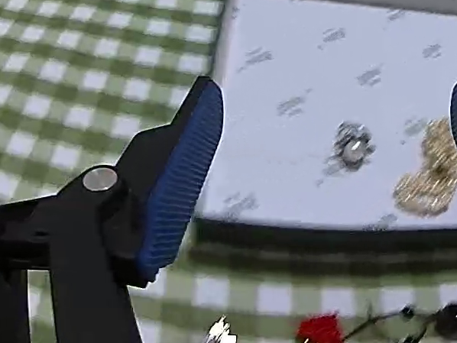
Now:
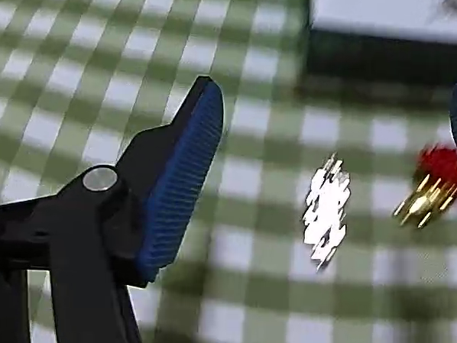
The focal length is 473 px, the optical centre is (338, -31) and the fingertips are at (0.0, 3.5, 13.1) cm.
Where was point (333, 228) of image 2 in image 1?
out of view
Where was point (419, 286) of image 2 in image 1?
out of view
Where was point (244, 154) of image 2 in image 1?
[145, 315]
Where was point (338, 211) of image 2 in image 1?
out of view
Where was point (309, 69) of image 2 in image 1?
[201, 238]
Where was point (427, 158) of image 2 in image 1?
[306, 326]
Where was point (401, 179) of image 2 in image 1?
[284, 340]
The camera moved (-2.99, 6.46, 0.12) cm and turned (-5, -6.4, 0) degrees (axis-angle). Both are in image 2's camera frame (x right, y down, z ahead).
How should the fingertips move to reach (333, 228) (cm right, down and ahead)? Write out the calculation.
In image 1: out of view, so can't triangulate
Depth ≈ 15.2 cm
Right of the camera ≈ -0.2 cm
Down from the camera ≈ 9.3 cm
Offset = (right, down, depth) − fingertips = (-0.2, 9.3, 15.2) − (0.0, 3.5, 13.1) = (-0.2, 5.8, 2.1) cm
Between the fingers? no
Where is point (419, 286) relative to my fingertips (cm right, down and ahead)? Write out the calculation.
In image 1: out of view, so can't triangulate
Depth ≈ 13.6 cm
Right of the camera ≈ 2.8 cm
Down from the camera ≈ 11.1 cm
Offset = (right, down, depth) − fingertips = (2.8, 11.1, 13.6) − (0.0, 3.5, 13.1) = (2.8, 7.6, 0.5) cm
Between the fingers? no
